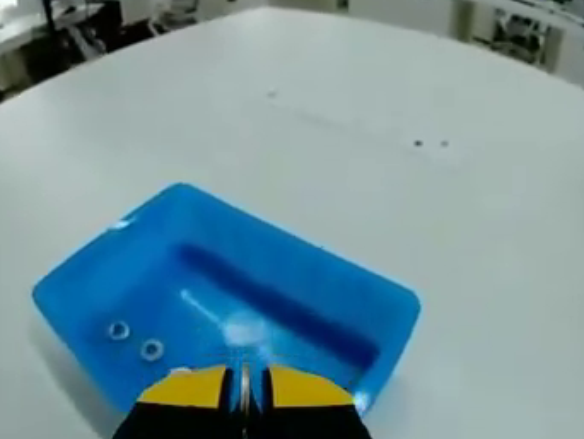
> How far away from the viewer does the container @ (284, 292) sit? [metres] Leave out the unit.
0.211
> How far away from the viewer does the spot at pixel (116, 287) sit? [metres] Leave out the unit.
0.205
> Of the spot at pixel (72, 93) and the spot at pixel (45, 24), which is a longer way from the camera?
spot at pixel (45, 24)
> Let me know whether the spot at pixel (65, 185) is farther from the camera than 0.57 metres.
No
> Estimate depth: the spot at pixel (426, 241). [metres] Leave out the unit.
0.260
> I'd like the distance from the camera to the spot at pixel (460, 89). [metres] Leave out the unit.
0.486
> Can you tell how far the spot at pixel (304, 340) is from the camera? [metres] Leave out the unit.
0.198
